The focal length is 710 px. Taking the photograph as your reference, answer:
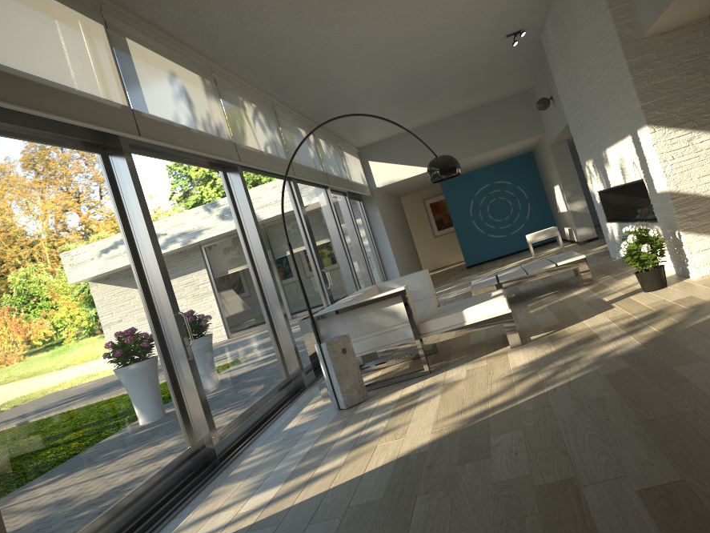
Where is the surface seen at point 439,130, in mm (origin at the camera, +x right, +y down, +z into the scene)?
(1610, -2598, 13494)

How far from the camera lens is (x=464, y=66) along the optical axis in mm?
9576

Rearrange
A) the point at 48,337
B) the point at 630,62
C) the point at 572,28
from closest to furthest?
the point at 48,337 < the point at 630,62 < the point at 572,28

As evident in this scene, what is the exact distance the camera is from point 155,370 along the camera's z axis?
4301 millimetres

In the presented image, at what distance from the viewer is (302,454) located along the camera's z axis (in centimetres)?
400

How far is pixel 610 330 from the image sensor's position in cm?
471

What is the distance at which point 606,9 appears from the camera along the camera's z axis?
18.5ft

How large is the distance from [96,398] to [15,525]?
848 millimetres

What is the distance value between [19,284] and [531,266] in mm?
5842

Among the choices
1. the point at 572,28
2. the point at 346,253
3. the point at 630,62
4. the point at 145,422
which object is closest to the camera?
the point at 145,422

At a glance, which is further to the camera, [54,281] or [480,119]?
[480,119]

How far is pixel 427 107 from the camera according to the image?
1177 cm

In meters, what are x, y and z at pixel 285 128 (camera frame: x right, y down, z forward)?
(-0.83, -1.64, 8.40)

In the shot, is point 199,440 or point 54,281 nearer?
point 54,281

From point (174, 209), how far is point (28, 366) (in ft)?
6.58

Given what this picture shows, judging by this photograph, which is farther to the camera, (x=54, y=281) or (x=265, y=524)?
(x=54, y=281)

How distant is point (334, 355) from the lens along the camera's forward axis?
4862 mm

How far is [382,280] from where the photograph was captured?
44.3 feet

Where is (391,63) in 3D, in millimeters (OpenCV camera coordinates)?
(425, -2392, 8293)

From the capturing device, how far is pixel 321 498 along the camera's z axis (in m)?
3.12

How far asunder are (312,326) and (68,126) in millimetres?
2210

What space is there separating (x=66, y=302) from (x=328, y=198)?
6511mm

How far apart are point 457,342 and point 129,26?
12.0 ft
